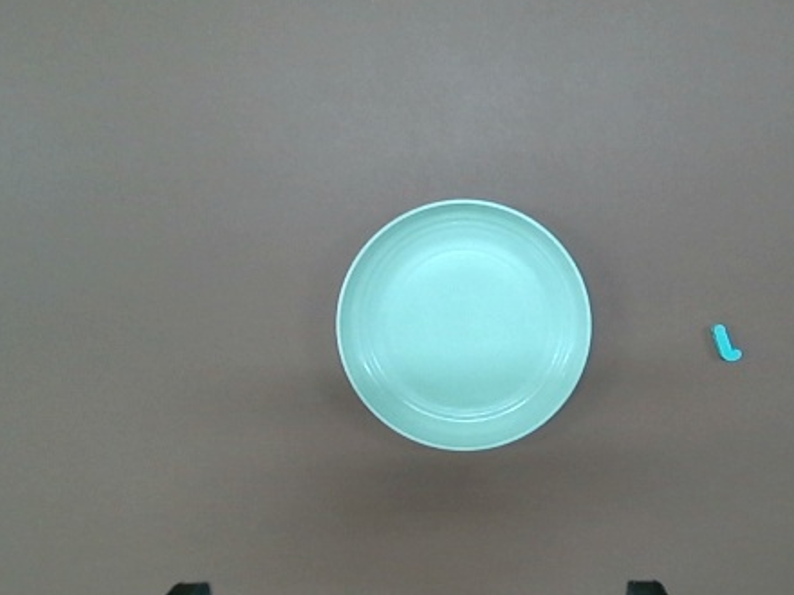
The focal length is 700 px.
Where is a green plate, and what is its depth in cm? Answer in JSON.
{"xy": [462, 316], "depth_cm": 56.3}
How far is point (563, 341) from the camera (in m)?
0.56
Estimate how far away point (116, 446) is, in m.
0.59
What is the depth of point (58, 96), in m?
0.54
